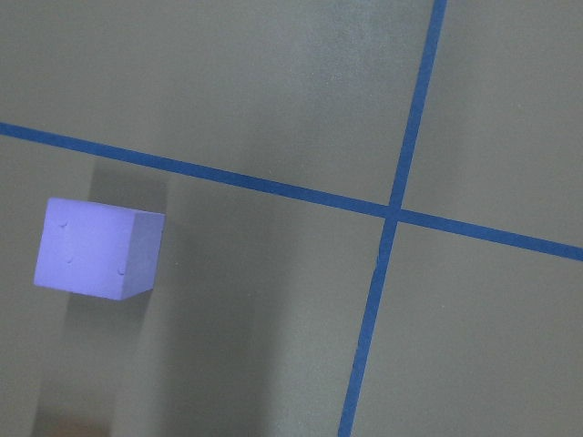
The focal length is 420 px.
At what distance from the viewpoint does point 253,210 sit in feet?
1.113

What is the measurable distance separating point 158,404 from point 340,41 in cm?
32.7

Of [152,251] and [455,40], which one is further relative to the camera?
[455,40]

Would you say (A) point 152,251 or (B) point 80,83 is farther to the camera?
(B) point 80,83

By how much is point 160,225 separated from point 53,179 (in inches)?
4.02

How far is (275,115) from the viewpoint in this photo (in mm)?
344

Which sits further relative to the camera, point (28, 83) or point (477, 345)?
point (28, 83)

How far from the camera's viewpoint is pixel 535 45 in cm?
34.1

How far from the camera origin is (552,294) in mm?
329

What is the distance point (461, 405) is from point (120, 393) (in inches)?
10.52

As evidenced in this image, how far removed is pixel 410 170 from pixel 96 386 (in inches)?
11.97

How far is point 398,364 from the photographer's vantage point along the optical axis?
329mm

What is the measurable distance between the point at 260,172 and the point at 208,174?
0.139 ft

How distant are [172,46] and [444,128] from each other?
9.20 inches

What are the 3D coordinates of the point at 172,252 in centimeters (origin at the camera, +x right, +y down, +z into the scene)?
(-9.6, 2.9, 33.9)

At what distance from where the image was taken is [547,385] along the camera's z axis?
0.325 meters

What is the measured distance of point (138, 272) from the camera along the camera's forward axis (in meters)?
0.300

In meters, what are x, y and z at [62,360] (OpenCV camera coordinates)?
(-0.183, 0.115, 0.335)

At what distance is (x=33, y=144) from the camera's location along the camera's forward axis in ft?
1.139

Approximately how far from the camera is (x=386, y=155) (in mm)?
339

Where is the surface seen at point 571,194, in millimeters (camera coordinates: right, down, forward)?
(222, -18, 333)
